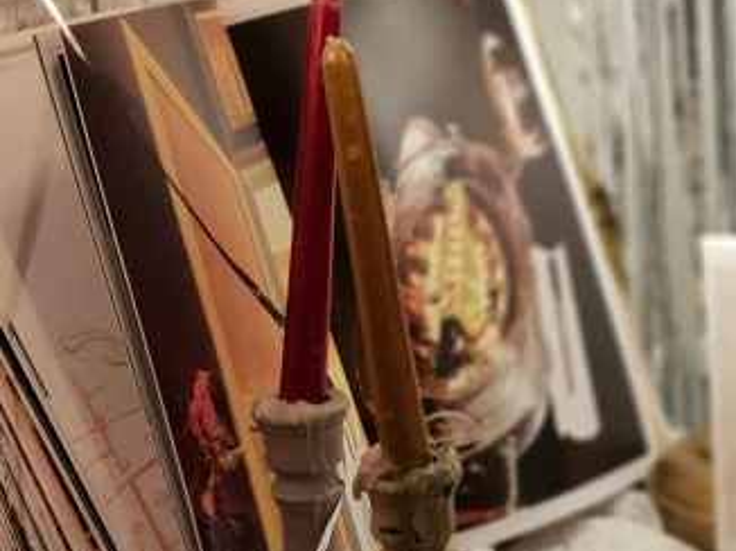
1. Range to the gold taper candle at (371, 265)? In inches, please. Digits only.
47.8
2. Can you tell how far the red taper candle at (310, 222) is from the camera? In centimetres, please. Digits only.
125.8
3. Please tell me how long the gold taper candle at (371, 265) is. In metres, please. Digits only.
0.180
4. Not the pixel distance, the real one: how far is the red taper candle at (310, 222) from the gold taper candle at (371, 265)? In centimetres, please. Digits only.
5.6
